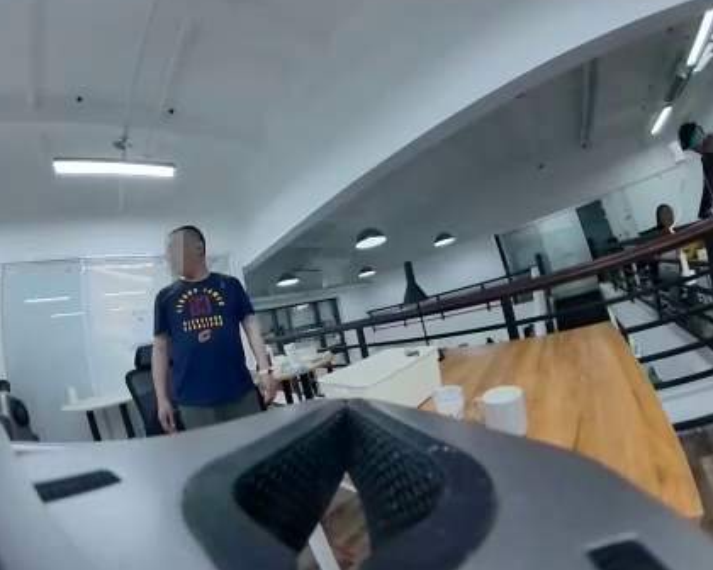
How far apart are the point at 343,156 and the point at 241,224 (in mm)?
2419

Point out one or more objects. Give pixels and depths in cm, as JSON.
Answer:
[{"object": "mug", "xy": [501, 411], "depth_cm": 42.7}]

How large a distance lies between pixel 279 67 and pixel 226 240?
8.122ft

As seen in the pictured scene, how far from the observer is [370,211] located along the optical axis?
5.079 meters

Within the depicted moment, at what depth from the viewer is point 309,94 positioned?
2.350 meters

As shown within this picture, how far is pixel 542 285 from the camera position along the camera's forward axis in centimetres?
128.3

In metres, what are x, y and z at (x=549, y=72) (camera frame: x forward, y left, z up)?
(1.007, -1.149, 1.232)

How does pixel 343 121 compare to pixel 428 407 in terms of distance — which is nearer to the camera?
pixel 428 407

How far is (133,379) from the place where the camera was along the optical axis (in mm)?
1204

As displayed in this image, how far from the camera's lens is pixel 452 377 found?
88.6cm

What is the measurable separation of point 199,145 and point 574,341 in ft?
13.081

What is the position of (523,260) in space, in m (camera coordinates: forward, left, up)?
(5.861, -4.265, 0.594)

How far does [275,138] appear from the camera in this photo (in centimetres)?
288.2

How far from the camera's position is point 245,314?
129.0 cm

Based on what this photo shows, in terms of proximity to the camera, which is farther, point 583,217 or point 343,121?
point 583,217

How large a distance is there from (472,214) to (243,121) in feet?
16.413

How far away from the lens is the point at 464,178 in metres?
4.484

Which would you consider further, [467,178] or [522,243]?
[522,243]
